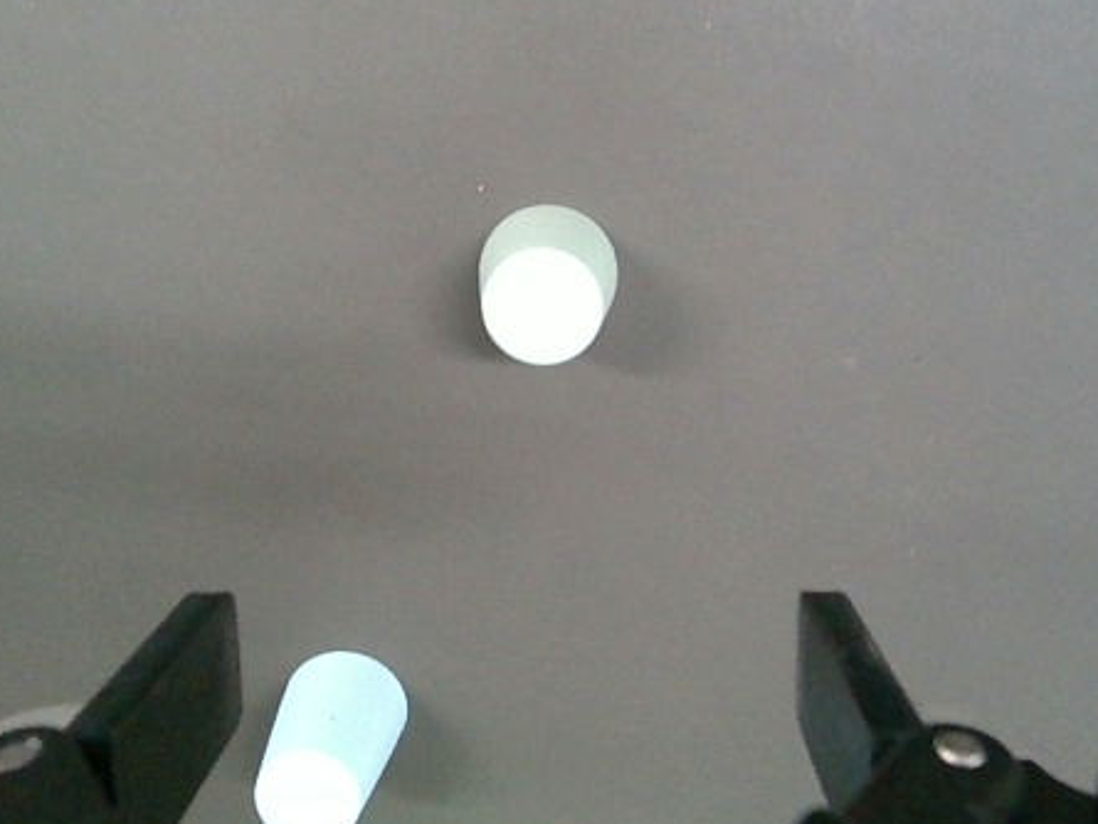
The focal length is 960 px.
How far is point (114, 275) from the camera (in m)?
0.535
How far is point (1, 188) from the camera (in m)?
0.526
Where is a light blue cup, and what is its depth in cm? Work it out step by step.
Position in the image: (334, 748)
Edge pixels: (272, 724), (382, 773)
Size in pixels = √((382 - 272)² + (773 - 724)²) = 120 px
True size ≈ 6.8 cm
Depth = focal length · true size / size in pixels = 960 · 6.8 / 120 = 54.4 cm
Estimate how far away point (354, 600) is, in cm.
57.4
